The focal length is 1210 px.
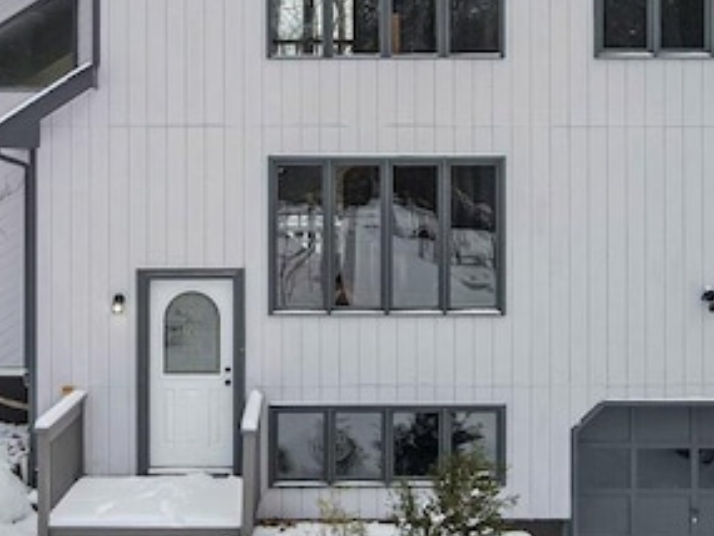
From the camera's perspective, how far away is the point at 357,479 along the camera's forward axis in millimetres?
11550

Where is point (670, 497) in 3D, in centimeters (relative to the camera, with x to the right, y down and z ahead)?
(303, 220, 1213)

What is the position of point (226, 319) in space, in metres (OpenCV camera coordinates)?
(-1.23, 0.47, 11.40)

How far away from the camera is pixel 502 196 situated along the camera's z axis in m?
11.4

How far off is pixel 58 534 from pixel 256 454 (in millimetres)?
1762

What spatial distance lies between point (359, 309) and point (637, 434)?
3.00 metres

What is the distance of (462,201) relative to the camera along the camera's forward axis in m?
11.4

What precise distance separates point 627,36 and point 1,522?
7301 mm

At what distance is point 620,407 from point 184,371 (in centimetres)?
419

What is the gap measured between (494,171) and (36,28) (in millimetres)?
5159

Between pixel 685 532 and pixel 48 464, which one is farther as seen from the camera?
pixel 685 532

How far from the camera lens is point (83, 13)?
12.0m

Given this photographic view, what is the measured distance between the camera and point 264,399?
11.3 m

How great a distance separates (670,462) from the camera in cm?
1207

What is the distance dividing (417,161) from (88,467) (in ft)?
13.7

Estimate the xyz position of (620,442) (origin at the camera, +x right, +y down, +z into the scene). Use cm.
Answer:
(254, 166, 1201)

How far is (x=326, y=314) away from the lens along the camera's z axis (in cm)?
1142

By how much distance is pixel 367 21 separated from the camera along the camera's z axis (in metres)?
11.2

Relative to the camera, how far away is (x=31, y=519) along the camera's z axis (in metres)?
11.2
